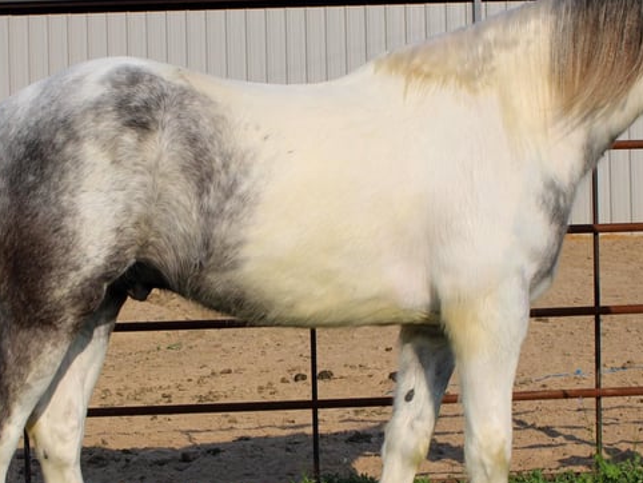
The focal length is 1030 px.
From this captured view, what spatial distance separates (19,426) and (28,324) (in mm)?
363

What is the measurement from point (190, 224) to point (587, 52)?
1.60 m

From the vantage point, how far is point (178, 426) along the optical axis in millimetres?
7926

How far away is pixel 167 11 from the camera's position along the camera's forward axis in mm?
15978

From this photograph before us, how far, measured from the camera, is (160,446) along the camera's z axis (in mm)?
7058

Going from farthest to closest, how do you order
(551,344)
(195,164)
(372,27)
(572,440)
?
(372,27), (551,344), (572,440), (195,164)

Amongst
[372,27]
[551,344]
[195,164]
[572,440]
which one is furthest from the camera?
[372,27]

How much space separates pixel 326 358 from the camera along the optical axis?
31.8 ft

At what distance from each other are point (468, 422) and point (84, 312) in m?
1.41

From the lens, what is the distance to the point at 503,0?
50.3 ft

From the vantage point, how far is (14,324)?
3.61 m

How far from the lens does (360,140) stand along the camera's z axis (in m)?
3.66

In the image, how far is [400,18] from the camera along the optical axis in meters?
15.8

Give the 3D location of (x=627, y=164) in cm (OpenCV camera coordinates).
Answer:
(475, -119, 1597)

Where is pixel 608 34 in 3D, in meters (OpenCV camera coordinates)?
(1.07, -0.77, 3.85)

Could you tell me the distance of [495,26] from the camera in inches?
155

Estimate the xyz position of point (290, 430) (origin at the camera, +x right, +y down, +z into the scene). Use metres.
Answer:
(-0.23, 1.40, 7.63)

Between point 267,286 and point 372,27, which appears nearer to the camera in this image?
point 267,286

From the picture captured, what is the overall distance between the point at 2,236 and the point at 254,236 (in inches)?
34.7

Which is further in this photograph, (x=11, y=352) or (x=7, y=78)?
(x=7, y=78)

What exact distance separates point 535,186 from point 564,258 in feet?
37.0

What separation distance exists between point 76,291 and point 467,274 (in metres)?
1.35
